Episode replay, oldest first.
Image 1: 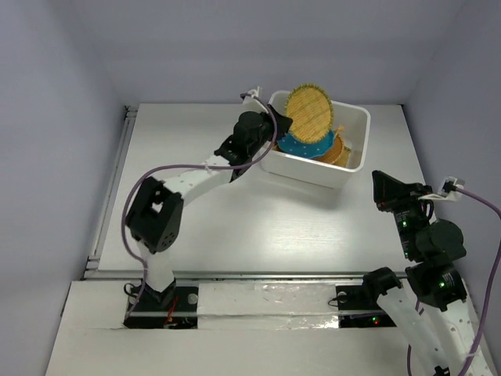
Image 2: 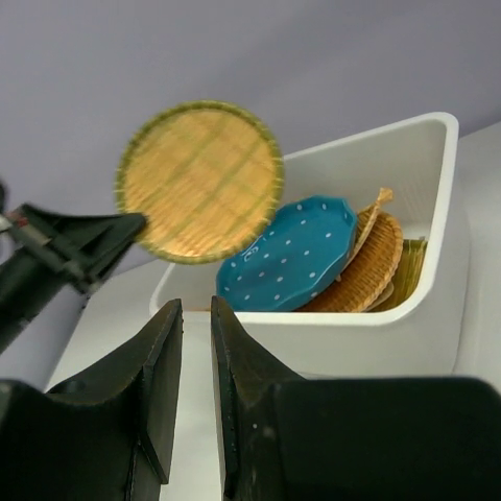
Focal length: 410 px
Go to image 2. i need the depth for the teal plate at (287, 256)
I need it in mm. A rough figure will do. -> Close to 501 millimeters.
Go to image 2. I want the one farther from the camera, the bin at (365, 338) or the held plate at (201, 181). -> the held plate
